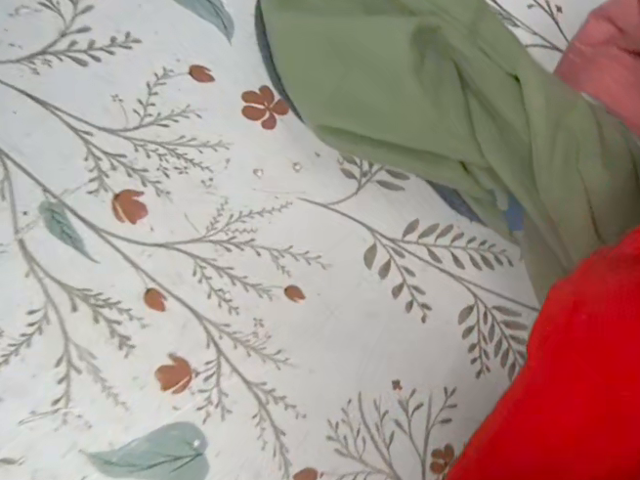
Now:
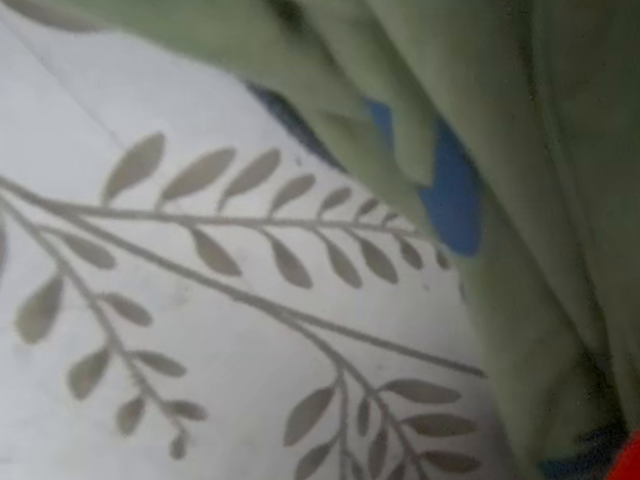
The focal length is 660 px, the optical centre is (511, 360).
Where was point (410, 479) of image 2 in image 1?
[504, 345]
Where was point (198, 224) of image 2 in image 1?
[429, 246]
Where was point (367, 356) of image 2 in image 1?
[485, 295]
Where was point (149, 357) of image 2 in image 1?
[414, 287]
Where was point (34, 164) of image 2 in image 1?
[384, 226]
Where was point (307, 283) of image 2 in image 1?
[463, 267]
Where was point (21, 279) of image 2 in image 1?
[380, 259]
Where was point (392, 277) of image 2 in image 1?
[491, 267]
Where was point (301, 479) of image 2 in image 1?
[464, 338]
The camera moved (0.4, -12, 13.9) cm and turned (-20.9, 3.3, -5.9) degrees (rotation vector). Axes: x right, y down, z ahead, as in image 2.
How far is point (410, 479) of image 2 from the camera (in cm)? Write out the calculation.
Match in image 1: (504, 345)
Lens distortion: small, but non-square pixels can throw off triangulation
Estimated depth ≈ 10.8 cm
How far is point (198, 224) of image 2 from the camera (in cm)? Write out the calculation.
Match in image 1: (429, 246)
Lens distortion: small, but non-square pixels can throw off triangulation
Estimated depth ≈ 8.9 cm
